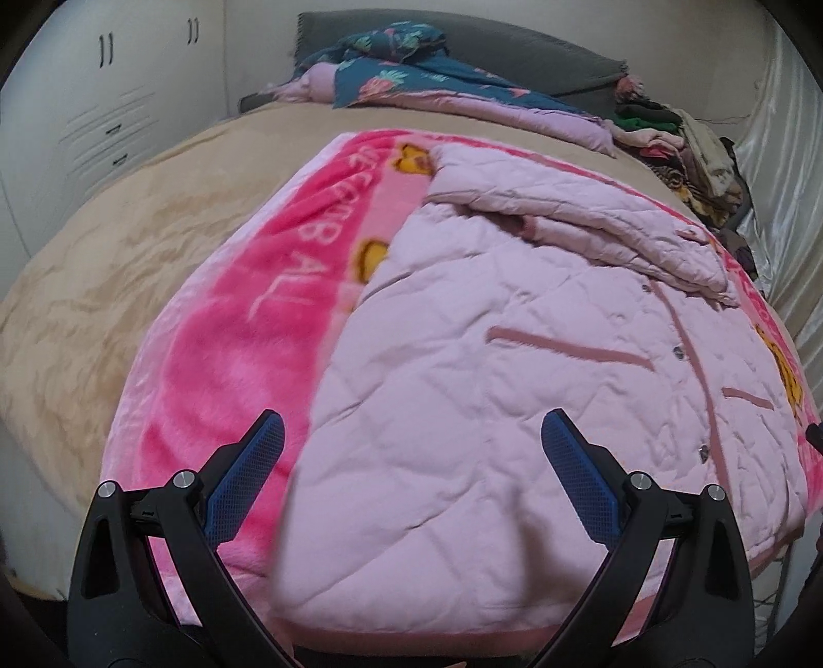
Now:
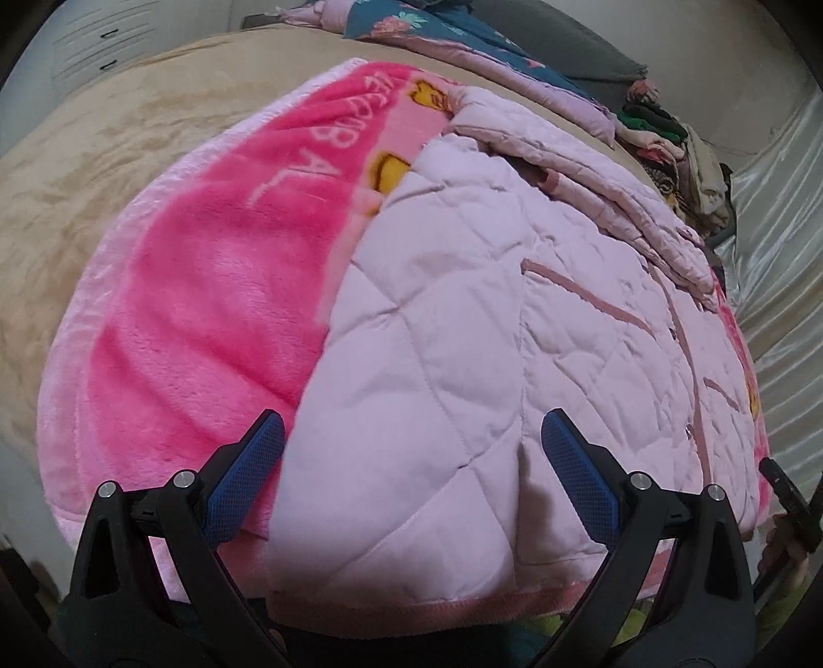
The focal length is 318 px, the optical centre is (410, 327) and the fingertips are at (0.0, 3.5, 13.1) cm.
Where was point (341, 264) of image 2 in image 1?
[323, 364]
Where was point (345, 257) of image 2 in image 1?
[327, 357]
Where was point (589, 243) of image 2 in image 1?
[575, 283]
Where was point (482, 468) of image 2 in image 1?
[435, 528]
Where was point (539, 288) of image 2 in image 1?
[504, 353]
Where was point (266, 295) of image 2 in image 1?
[269, 395]
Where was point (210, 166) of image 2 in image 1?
[217, 280]
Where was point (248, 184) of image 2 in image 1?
[248, 296]
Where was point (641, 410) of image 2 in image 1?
[628, 453]
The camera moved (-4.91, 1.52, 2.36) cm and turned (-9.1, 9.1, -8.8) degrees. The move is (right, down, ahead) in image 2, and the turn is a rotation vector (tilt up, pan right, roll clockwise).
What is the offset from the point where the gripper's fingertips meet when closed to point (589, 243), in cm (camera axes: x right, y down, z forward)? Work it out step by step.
In image 1: (575, 283)
Lens distortion: too large to triangulate
Depth by eye: about 24.9 cm
Right of the camera: about 16.3 cm
Down from the camera: about -7.7 cm
Offset = (right, down, depth) - fingertips = (16.3, -7.7, 24.9) - (0.0, 3.5, 13.1) = (16.3, -11.2, 11.8) cm
Would the fingertips close on that exact spot? no
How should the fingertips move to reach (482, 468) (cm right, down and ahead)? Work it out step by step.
In image 1: (435, 528)
Lens distortion: noticeable, but triangulation still works here
With the camera's turn undone = (435, 528) rotated by (9.1, -9.1, 8.8) degrees = (359, 462)
Parallax in x = 359 - 482 = -123 px
Pixels from centre = 359 - 410 = -51 px
Depth = (focal length * move right - pixels from centre * move ahead) / parallax = (318 * (-4.91) - (-51) * 2.36) / (-123) = (-1561.38 - (-120.36)) / (-123) = -1441.02 / (-123) = 11.7 cm
Right of the camera: about 2.9 cm
Down from the camera: about 5.7 cm
Offset = (right, down, depth) - fingertips = (2.9, 5.7, 11.7) - (0.0, 3.5, 13.1) = (2.9, 2.2, -1.4) cm
Would the fingertips close on that exact spot? maybe
